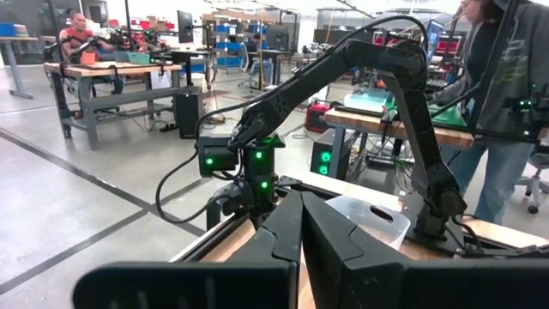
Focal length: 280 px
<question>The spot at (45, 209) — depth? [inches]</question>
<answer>79.4</answer>
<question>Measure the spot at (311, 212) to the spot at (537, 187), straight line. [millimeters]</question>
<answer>3094</answer>
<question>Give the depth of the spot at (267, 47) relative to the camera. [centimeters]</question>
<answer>523.5</answer>
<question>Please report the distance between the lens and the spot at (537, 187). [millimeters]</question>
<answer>2287</answer>
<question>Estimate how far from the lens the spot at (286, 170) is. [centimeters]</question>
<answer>289.7</answer>
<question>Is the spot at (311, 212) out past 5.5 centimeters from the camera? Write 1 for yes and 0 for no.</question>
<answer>1</answer>
